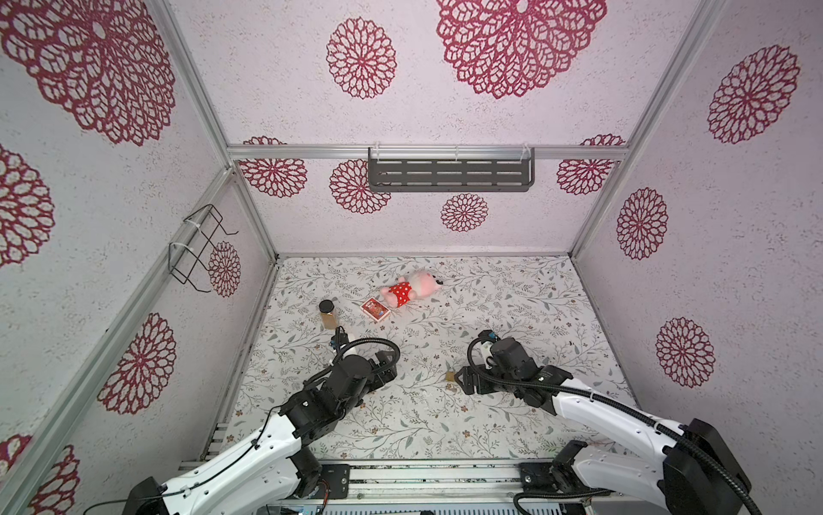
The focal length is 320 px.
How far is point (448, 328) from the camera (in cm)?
103.0
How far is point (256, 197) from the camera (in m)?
1.08
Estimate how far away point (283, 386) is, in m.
0.90
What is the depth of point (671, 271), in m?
0.83
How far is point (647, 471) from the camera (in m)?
0.51
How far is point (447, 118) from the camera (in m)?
0.89
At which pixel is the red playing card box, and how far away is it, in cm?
(374, 308), 105.5 cm
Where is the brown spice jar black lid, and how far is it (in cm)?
(329, 319), 98.0 cm
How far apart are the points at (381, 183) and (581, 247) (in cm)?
79.6
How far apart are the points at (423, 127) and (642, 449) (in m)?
0.88
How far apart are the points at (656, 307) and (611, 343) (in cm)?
21.4
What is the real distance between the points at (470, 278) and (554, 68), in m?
0.65
